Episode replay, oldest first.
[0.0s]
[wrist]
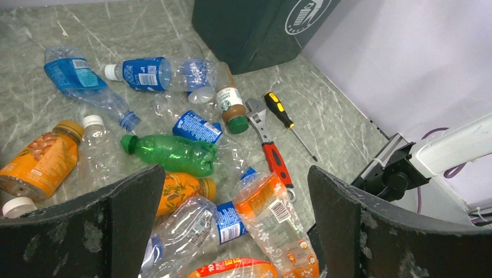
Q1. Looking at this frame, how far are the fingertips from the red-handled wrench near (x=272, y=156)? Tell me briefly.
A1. 37.9 centimeters away.

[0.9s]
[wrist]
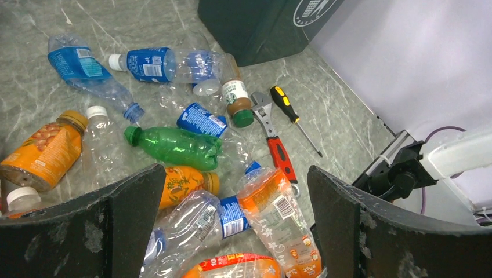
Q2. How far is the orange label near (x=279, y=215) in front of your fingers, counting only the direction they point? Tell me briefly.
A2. That'd be 6.8 centimeters.

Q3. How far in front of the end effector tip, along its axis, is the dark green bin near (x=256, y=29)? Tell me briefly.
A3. The dark green bin near (x=256, y=29) is 42.6 centimeters ahead.

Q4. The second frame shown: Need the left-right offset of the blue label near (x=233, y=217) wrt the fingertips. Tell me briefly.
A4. Something like 1.2 centimeters to the left.

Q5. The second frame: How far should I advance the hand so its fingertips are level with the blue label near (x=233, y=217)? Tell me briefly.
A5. About 6.3 centimeters.

